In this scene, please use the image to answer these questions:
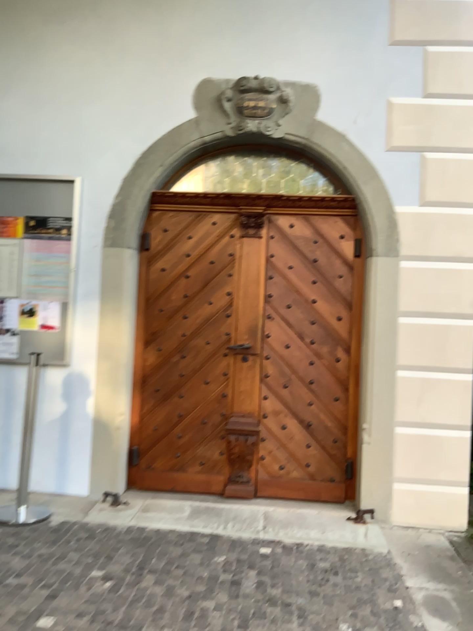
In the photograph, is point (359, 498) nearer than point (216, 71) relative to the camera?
Yes

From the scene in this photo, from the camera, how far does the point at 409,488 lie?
3541mm

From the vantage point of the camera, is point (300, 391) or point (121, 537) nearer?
point (121, 537)

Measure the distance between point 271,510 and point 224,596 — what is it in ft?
3.59

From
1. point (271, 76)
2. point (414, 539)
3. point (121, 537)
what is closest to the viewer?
point (121, 537)

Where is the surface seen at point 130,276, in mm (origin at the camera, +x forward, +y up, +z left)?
(3775, 232, 750)

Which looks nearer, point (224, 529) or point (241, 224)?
point (224, 529)

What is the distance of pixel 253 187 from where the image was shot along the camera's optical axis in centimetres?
395

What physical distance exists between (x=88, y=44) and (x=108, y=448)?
2928 millimetres

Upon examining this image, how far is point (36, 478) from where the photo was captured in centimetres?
366

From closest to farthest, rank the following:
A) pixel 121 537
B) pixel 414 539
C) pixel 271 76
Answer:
1. pixel 121 537
2. pixel 414 539
3. pixel 271 76

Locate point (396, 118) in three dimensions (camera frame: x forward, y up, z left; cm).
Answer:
(369, 133, -113)

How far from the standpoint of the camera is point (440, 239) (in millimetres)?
3596

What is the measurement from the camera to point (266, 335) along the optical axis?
12.5 ft

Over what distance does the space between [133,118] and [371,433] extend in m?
2.77

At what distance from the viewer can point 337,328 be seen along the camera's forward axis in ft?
12.5

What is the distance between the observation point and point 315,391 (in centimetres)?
379

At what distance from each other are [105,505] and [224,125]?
109 inches

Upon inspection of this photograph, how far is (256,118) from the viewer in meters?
3.73

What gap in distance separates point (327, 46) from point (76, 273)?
241 cm

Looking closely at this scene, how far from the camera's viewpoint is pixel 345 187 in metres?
3.71

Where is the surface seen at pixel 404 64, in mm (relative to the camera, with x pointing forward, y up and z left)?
(3727, 1724, -1189)

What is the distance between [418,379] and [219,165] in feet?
6.89
